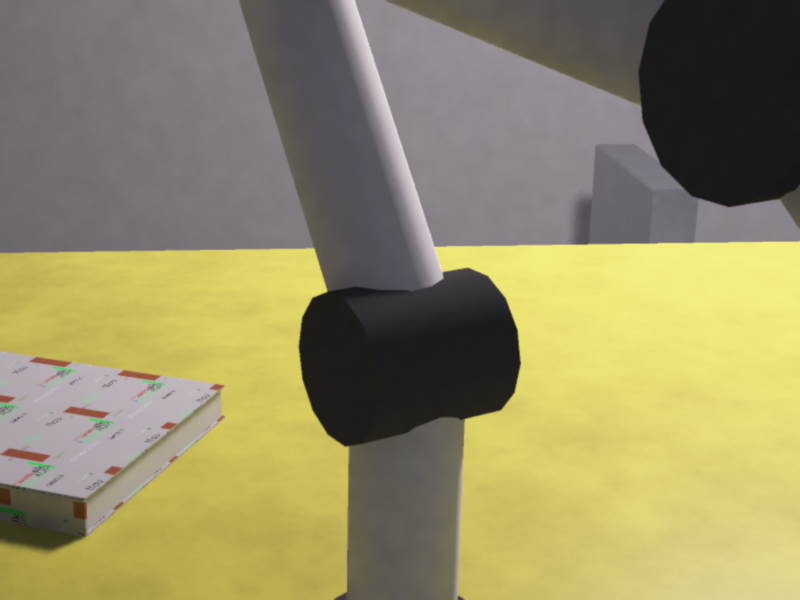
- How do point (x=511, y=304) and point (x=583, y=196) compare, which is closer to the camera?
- point (x=511, y=304)
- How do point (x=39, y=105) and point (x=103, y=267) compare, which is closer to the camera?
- point (x=103, y=267)
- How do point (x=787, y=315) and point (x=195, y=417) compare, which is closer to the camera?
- point (x=195, y=417)
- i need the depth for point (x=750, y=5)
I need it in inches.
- 12.6 inches
